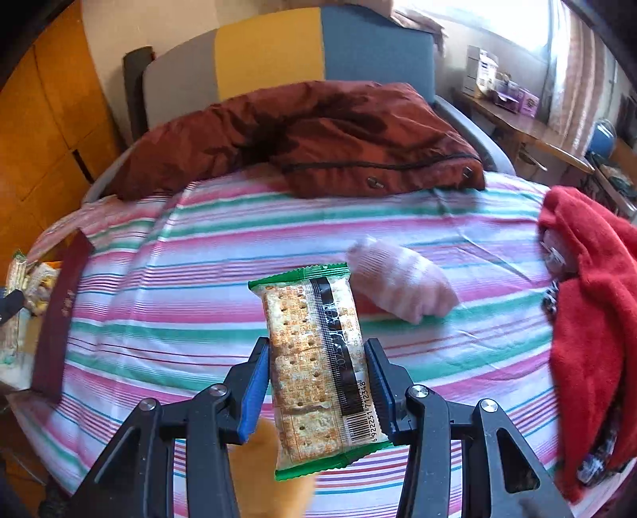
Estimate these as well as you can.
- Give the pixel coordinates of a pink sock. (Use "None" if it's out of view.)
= (402,286)
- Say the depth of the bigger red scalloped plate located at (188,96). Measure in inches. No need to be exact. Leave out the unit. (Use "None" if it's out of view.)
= None
